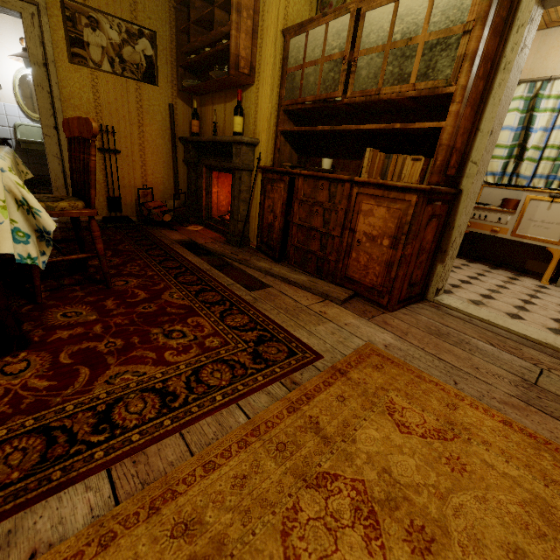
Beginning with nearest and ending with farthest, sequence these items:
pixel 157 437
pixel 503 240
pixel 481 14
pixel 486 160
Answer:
pixel 157 437 < pixel 481 14 < pixel 486 160 < pixel 503 240

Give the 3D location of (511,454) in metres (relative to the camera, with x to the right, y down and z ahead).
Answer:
(0.91, 0.68, 1.10)

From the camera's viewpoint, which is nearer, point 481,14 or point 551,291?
point 481,14

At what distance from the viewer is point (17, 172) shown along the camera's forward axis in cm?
160

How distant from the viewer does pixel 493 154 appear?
13.2 ft

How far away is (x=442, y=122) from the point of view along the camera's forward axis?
6.09 feet

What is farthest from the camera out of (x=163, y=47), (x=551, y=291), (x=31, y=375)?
(x=163, y=47)

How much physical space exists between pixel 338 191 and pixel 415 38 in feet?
3.60

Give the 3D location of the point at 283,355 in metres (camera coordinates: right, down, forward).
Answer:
(0.02, 0.41, 1.53)

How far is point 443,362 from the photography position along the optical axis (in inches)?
65.1

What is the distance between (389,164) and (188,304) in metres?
1.97

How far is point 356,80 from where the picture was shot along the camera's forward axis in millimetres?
2264

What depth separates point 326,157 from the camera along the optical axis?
9.93 feet

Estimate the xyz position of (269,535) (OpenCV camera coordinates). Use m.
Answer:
(-0.03, 0.70, 0.77)

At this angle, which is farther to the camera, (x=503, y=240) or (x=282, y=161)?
(x=503, y=240)

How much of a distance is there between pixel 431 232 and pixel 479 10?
4.31ft

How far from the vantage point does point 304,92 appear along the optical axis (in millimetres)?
2650

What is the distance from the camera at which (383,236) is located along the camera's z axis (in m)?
2.15

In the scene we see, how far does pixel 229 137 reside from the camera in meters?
3.15

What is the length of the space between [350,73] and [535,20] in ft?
4.13

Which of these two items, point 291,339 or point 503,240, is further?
point 503,240

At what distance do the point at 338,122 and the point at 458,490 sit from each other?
3033mm

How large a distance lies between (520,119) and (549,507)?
4.74 metres
